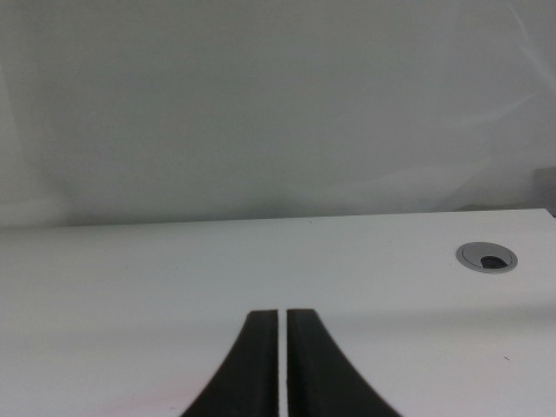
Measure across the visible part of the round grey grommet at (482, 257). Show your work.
Real size ≈ 5.6 cm
Endpoints: (456, 257), (516, 257)
Size in the image = 516 - 456 = 60 px
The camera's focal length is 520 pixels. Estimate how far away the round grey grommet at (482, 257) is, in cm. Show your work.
Depth = focal length × real size / size in the image = 520 × 5.6 / 60 = 48.5 cm
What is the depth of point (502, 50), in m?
0.548
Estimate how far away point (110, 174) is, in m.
0.596
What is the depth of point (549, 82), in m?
0.569
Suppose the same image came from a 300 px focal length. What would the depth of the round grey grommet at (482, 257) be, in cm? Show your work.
Depth = focal length × real size / size in the image = 300 × 5.6 / 60 = 28.0 cm
